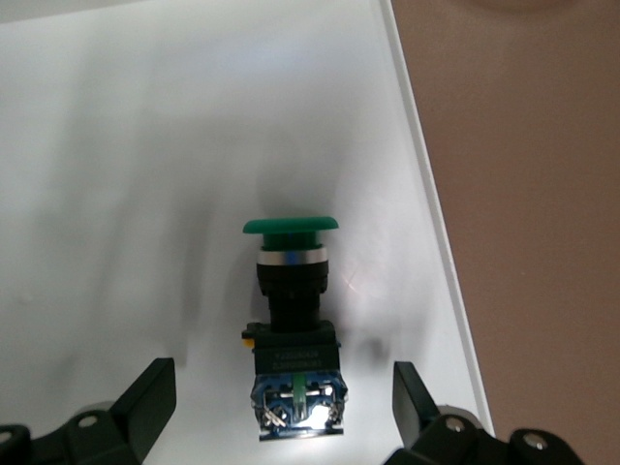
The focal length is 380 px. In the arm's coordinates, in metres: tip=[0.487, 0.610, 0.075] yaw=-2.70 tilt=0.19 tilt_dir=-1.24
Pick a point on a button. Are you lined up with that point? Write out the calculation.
Button: at (292, 325)
Where the gripper would land: (287, 370)
Gap right in the image: about 0.003 m
Gap up in the image: about 0.022 m
Image right, in the arm's axes = (cos(yaw), sin(yaw)) = (cos(-2.70), sin(-2.70)) = (-0.904, -0.427)
Image up, in the arm's axes = (-sin(yaw), cos(yaw)) = (0.427, -0.904)
Move = gap right * image right + gap up * image up = 0.003 * (-0.904, -0.427) + 0.022 * (0.427, -0.904) = (0.007, -0.021) m
Goal = tip + move = (0.487, 0.610) + (0.007, -0.021) = (0.494, 0.589) m
Distance to move = sqrt(0.007^2 + (-0.021)^2) = 0.022 m
Lined up (within 0.02 m)? 0.022 >= 0.02, so no
